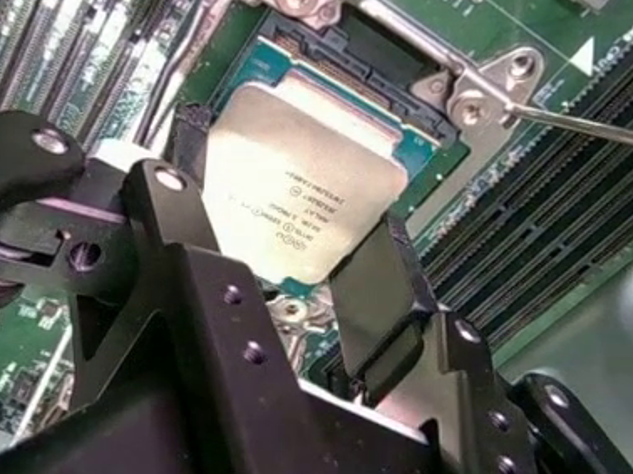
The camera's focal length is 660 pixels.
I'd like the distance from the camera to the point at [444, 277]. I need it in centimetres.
18.3 centimetres
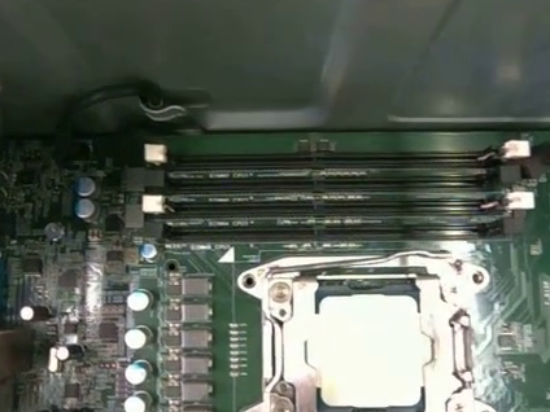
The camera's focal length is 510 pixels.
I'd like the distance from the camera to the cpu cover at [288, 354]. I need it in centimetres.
20.0 centimetres
